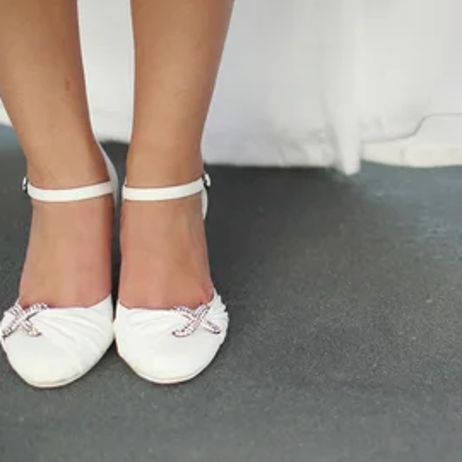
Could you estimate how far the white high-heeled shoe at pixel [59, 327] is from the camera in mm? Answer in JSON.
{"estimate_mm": 1112}
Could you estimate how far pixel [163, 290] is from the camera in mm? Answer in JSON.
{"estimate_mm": 1125}
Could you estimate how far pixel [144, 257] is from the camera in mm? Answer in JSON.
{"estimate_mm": 1126}
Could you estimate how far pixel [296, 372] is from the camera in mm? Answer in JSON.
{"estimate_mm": 1125}
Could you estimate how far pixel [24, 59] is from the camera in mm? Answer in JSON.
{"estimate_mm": 1070}
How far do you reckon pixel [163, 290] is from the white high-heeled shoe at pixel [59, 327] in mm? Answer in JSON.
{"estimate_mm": 83}
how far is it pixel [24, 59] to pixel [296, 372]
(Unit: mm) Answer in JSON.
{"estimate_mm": 313}
